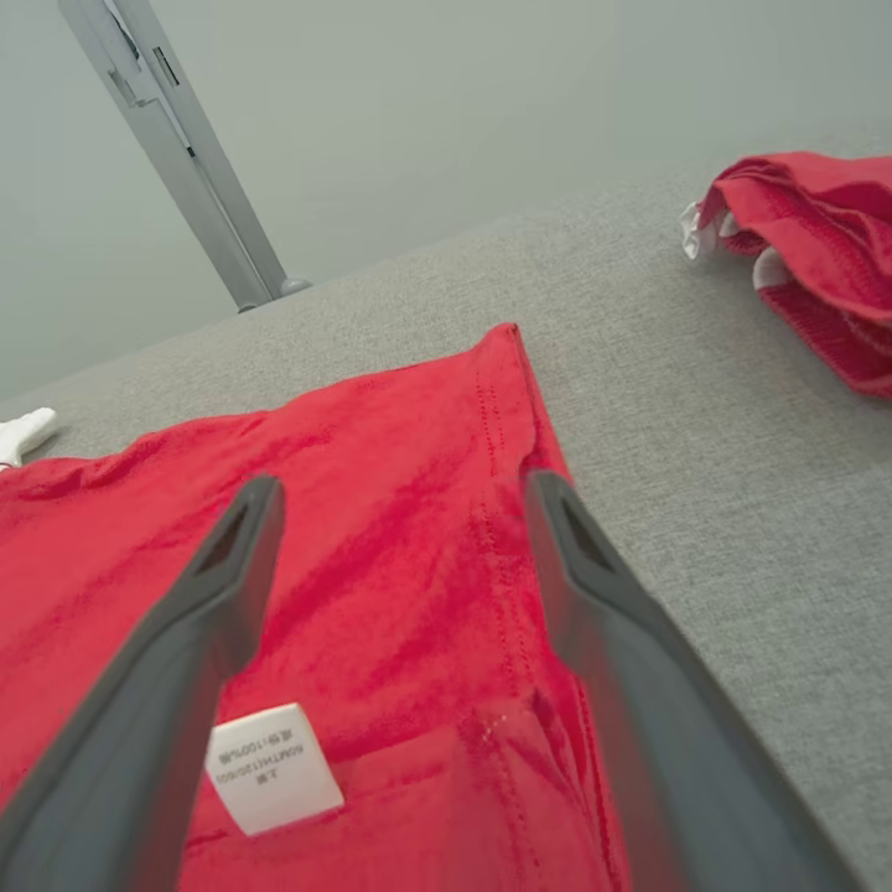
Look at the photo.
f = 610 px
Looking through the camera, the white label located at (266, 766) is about 14 centimeters away.
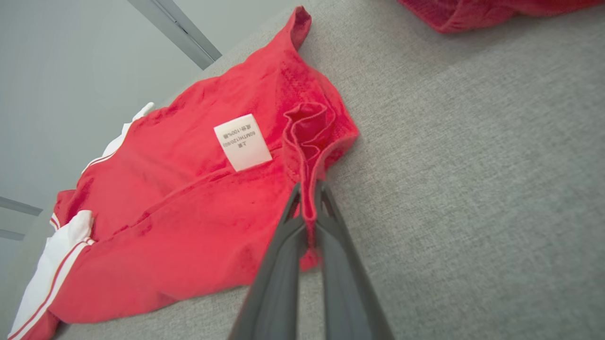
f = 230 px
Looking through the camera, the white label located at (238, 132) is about 14 centimeters away.
